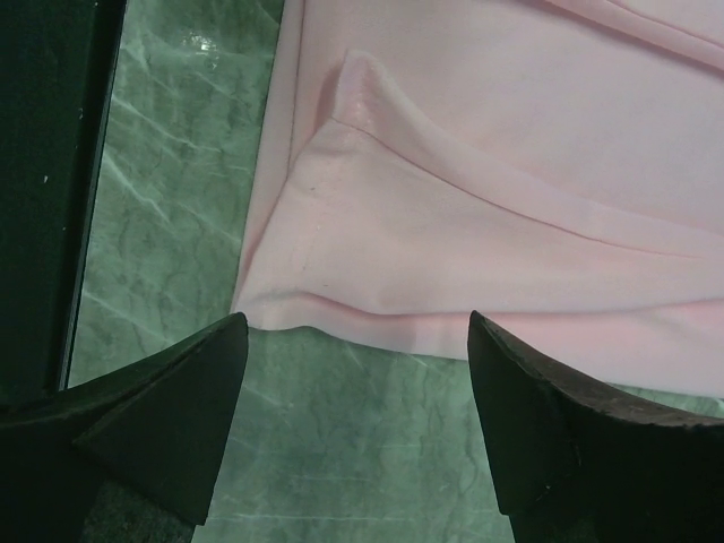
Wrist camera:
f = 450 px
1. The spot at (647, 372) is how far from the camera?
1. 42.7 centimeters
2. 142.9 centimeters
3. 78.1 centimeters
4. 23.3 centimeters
4
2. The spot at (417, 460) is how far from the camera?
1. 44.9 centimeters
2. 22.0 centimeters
2
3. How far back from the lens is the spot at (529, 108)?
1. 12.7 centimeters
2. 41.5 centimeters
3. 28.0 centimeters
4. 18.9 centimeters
4
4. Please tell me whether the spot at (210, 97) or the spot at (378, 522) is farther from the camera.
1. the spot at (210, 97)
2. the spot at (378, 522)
2
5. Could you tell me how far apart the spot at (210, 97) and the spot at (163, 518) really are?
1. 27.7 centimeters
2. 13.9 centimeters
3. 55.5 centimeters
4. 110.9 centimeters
2
